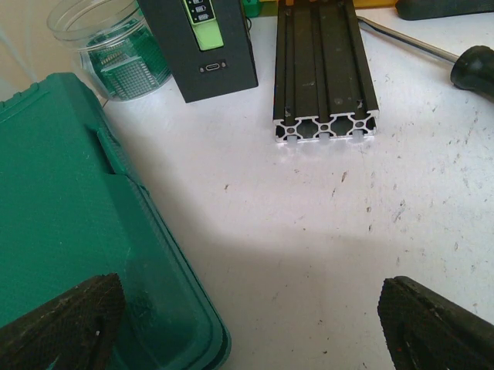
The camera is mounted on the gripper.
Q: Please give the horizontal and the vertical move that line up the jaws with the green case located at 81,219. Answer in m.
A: Left 0.076 m, then up 0.002 m
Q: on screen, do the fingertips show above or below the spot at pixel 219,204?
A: Below
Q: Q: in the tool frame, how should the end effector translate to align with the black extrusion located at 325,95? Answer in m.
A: Right 0.042 m, then up 0.044 m
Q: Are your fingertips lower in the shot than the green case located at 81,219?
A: Yes
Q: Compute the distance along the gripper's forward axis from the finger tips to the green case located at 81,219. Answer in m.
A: About 0.041 m
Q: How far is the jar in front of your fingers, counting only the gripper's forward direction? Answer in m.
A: About 0.171 m
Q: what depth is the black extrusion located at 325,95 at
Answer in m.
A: About 0.180 m
